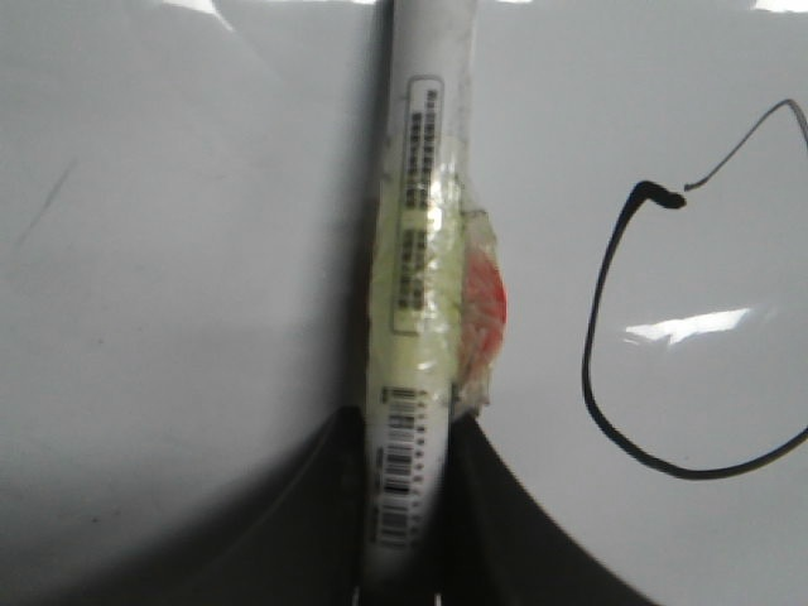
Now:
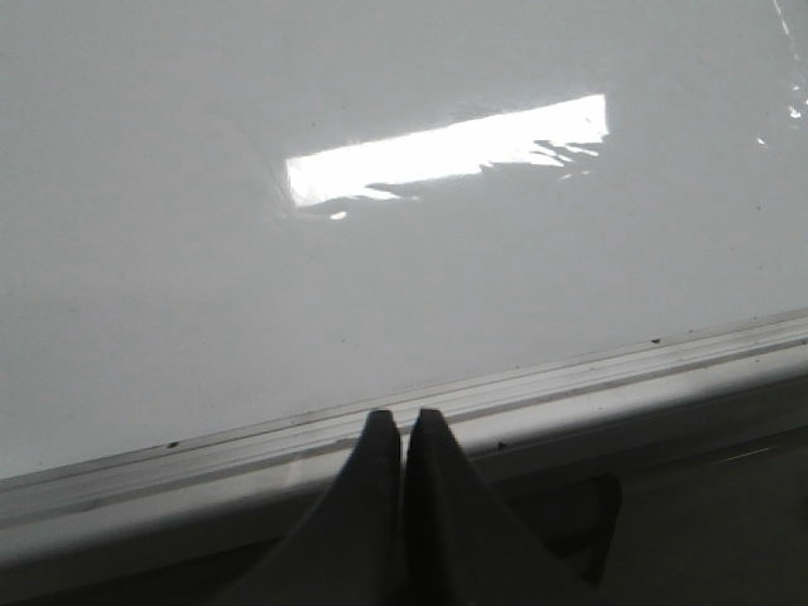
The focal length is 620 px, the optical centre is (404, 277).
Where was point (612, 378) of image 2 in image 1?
out of view
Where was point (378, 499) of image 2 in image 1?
on the gripper
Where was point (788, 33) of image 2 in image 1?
[242, 333]
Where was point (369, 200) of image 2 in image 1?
out of view
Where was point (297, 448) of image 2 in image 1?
out of view
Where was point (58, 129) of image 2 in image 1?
out of view
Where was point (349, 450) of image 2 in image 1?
on the gripper
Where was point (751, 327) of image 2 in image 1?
out of view
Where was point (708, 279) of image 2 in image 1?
out of view
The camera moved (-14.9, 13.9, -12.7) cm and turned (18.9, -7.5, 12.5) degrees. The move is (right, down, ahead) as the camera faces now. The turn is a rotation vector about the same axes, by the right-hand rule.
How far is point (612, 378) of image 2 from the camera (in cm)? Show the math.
In image 1: out of view, so can't triangulate
Depth by eye ≈ 17.3 cm
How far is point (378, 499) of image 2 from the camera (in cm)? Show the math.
In image 1: it moves with the camera, so can't triangulate
Depth by eye ≈ 8.1 cm
